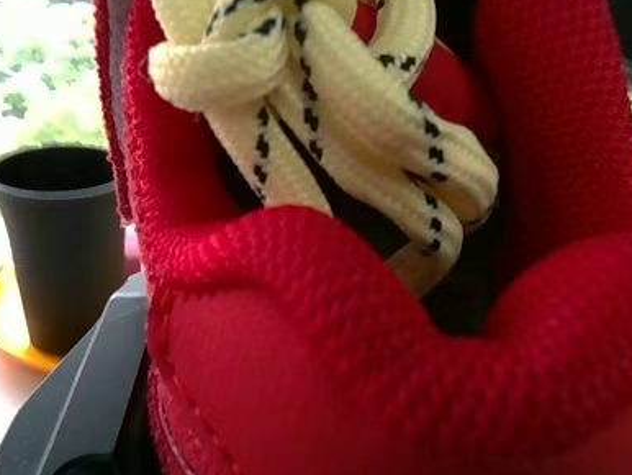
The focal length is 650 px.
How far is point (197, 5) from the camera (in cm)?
6.1
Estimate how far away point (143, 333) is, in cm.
7.5
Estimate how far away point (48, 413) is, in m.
0.066
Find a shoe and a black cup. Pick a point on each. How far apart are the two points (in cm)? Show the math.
Shoe: at (401, 341), depth: about 5.3 cm
Black cup: at (58, 236), depth: about 36.3 cm
Gap in the image plane: about 14.6 cm
Depth gap = 36.3 - 5.3 = 31.0 cm
Distance = sqrt(gap in the image plane^2 + depth gap^2) = sqrt(14.6^2 + 31.0^2) = 34.3 cm
